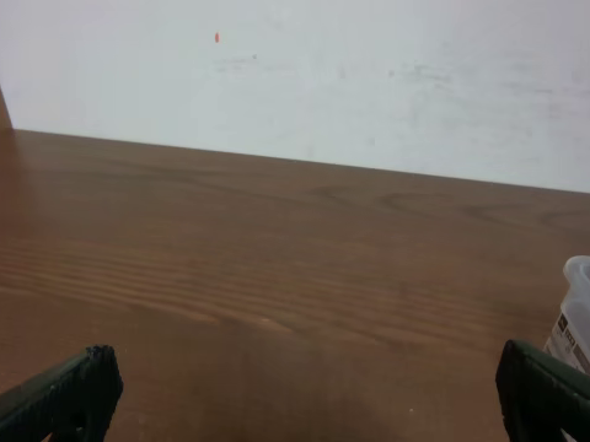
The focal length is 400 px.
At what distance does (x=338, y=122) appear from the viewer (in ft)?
1.89

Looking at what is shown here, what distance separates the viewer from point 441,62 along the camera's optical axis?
0.52 m

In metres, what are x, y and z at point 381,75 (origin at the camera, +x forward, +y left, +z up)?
(0.534, -0.116, 0.196)

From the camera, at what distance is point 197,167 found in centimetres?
57.9

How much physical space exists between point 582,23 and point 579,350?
42.8 cm

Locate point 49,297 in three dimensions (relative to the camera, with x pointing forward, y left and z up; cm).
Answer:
(33.8, 20.7, -6.5)

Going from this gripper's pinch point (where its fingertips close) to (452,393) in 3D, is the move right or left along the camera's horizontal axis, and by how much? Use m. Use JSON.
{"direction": "right", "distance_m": 0.112}

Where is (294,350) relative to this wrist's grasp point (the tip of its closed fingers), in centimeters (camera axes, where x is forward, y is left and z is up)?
(20.9, 0.1, -6.5)

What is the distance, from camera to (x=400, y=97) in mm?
546

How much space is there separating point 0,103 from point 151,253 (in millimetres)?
459

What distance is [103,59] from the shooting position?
580 millimetres

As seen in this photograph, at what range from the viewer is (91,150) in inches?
23.95

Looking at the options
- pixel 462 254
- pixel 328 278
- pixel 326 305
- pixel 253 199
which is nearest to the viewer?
pixel 326 305

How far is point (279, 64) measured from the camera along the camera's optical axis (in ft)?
1.79

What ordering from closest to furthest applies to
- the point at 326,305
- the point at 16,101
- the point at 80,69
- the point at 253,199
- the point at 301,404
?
the point at 301,404 < the point at 326,305 < the point at 253,199 < the point at 80,69 < the point at 16,101

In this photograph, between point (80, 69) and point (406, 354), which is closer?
point (406, 354)

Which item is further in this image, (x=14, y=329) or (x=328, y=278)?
(x=328, y=278)

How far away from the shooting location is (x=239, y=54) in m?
0.55

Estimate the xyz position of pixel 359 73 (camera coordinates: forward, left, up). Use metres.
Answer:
(0.537, -0.087, 0.200)

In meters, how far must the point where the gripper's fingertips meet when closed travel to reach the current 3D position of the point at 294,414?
0.19

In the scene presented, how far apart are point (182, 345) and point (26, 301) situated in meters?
0.14

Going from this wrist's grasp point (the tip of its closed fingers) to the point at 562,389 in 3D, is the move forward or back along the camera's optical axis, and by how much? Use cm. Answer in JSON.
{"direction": "back", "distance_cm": 2.4}

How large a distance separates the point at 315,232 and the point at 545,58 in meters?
0.37

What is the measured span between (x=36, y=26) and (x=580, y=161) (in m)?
0.80

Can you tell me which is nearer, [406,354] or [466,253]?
[406,354]

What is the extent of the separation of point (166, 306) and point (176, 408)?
98 millimetres

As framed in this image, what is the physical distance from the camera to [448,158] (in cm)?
58.2
